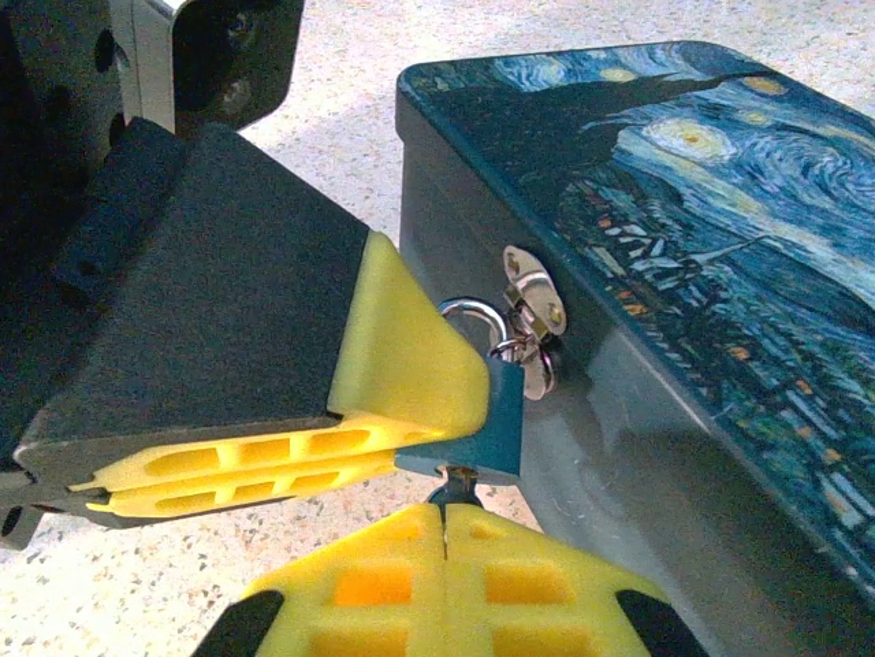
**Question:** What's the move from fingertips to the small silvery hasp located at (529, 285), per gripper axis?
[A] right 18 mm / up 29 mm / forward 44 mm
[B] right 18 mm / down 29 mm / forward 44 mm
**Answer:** [A] right 18 mm / up 29 mm / forward 44 mm

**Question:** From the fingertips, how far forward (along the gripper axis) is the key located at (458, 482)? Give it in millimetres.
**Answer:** 10 mm

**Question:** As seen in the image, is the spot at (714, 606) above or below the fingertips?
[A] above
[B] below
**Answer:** [B] below

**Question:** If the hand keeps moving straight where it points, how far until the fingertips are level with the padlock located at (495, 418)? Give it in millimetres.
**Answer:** 21 mm

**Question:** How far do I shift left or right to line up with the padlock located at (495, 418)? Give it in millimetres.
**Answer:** right 10 mm

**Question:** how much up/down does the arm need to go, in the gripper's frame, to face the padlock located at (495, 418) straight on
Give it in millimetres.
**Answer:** up 9 mm

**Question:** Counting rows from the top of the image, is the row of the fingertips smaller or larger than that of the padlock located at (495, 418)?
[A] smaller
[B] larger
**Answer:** [B] larger

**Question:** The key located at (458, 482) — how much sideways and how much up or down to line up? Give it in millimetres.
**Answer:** right 2 mm / up 3 mm

